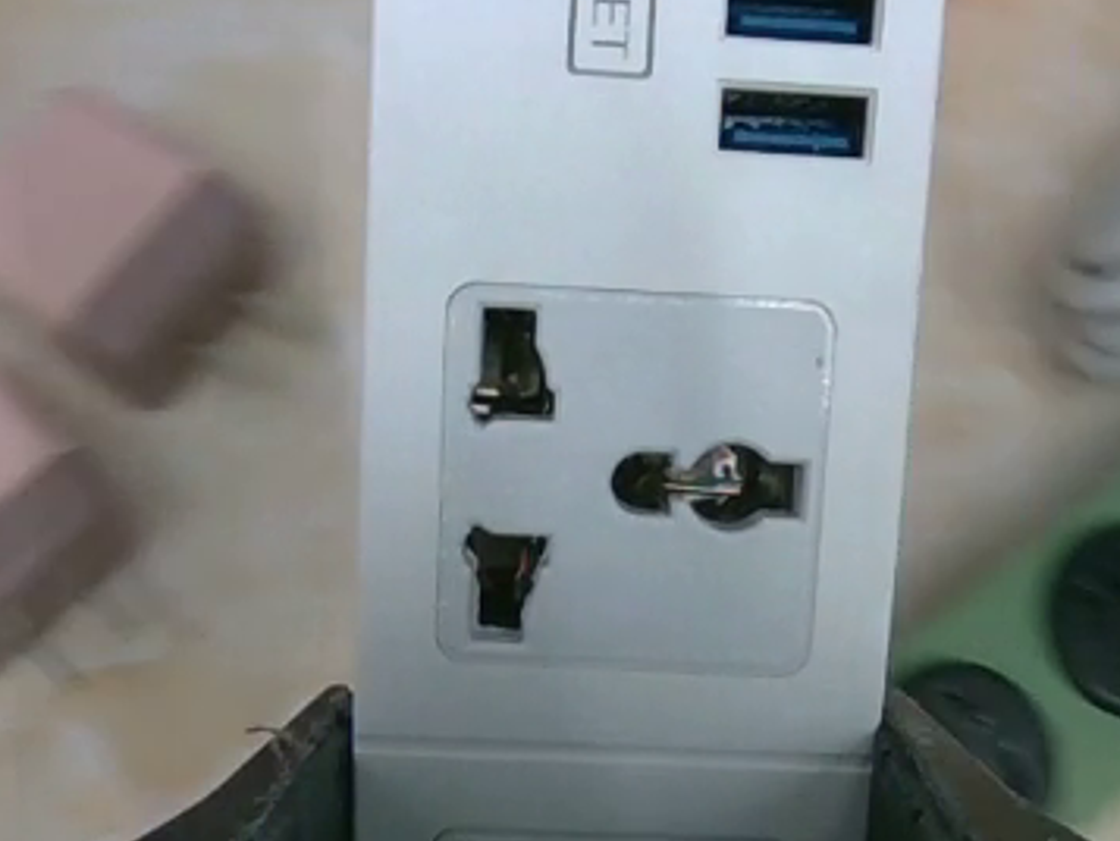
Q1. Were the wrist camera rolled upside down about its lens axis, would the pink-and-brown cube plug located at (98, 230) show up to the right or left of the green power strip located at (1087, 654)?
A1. right

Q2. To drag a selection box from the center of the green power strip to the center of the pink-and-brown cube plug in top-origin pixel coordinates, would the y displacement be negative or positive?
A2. negative

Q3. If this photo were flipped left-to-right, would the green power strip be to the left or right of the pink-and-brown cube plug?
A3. left

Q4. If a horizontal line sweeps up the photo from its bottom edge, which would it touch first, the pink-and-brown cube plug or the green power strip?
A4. the green power strip

